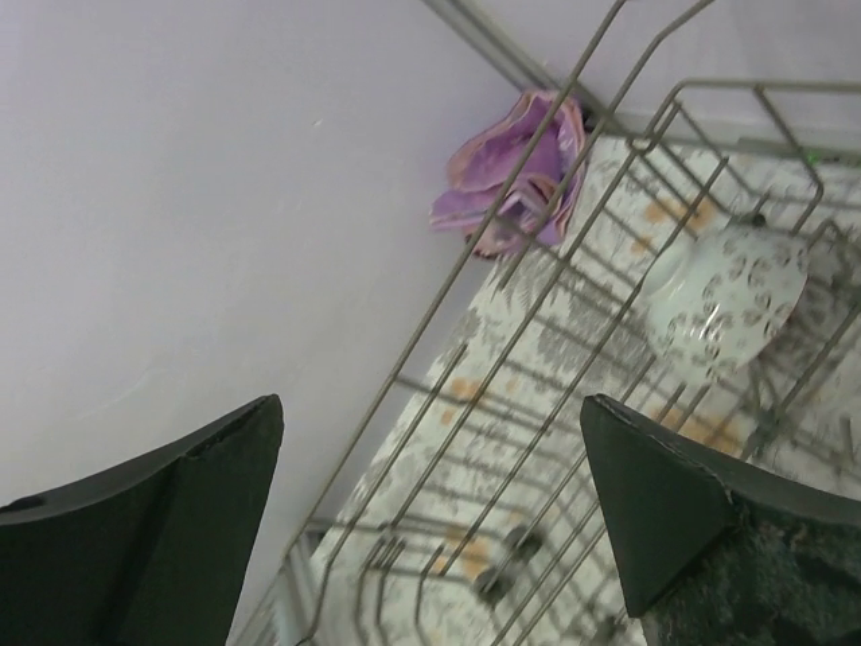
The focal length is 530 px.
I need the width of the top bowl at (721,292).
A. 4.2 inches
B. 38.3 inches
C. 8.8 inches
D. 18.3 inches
A

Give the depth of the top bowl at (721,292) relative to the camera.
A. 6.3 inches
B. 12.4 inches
B

